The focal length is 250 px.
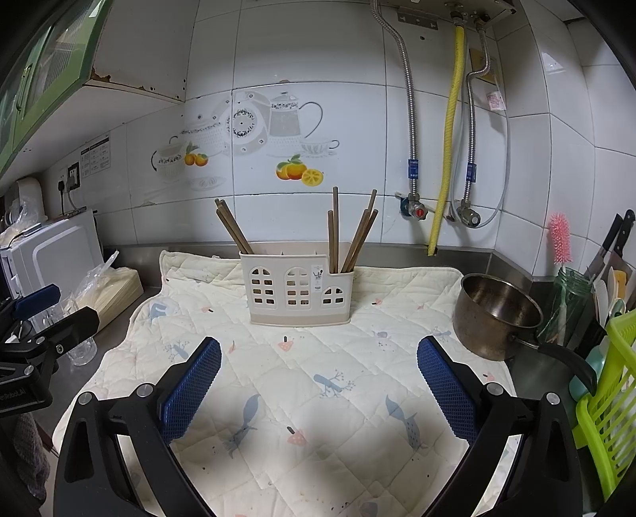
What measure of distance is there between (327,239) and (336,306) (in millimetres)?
172

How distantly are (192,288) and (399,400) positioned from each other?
1.632 ft

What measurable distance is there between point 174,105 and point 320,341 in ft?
2.039

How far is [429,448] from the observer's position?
212 mm

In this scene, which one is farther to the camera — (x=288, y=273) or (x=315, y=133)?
(x=315, y=133)

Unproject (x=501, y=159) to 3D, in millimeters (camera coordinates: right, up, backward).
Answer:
(453, 274, -430)

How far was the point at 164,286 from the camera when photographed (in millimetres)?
536

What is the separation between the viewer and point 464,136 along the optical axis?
1.376ft

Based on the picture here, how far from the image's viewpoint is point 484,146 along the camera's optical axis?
424 millimetres

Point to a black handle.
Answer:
(571, 361)

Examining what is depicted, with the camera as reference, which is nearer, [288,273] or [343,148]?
[288,273]

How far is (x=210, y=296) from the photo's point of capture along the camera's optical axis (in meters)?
0.522

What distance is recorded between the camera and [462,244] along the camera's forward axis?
532mm

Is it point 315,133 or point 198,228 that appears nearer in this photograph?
point 315,133

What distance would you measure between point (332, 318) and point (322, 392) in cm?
16.2

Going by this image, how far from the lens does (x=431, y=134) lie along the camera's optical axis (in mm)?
432

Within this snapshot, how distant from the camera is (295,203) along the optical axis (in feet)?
1.689

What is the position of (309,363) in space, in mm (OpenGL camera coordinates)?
(-13, -144, -361)
